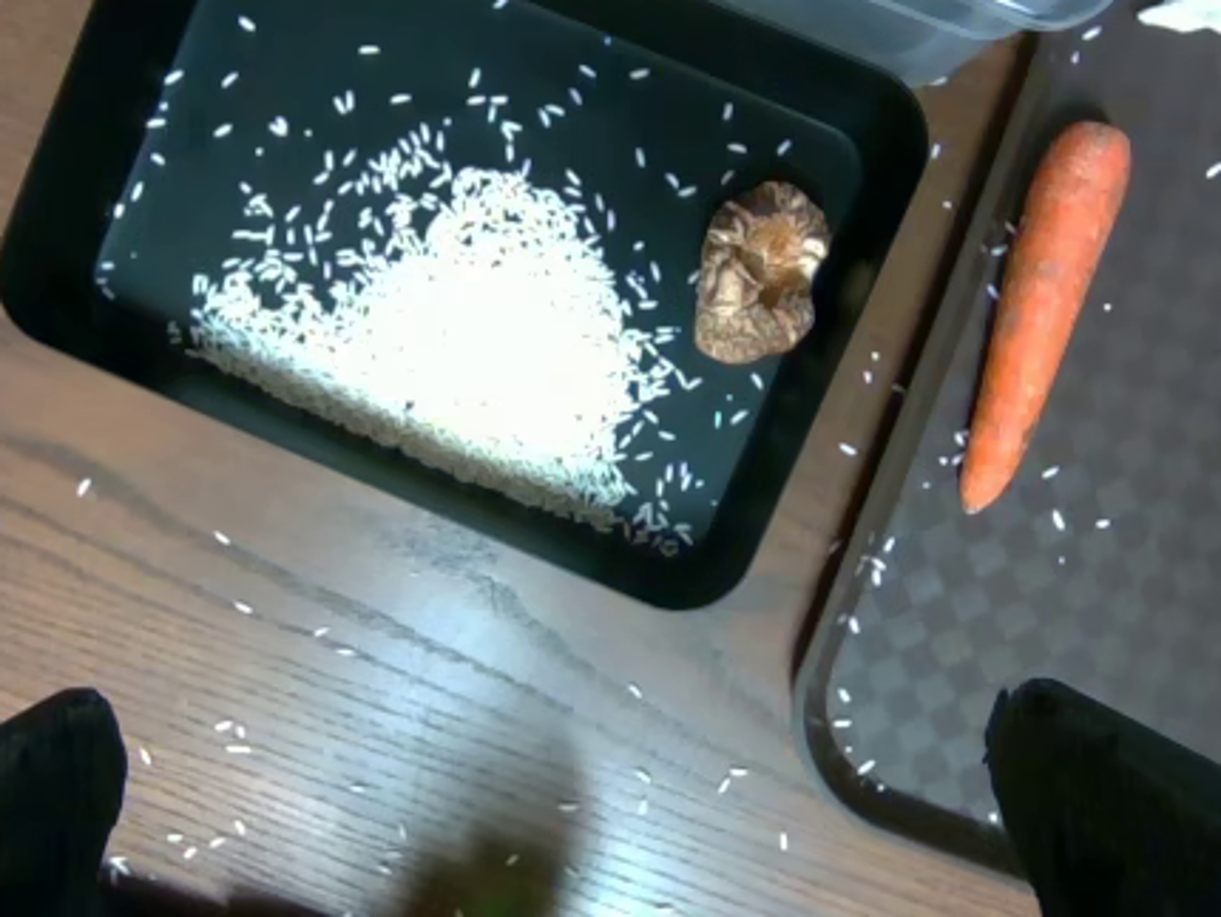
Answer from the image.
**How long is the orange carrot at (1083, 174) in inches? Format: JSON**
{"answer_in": 5.3}

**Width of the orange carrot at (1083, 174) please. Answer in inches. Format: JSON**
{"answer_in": 0.9}

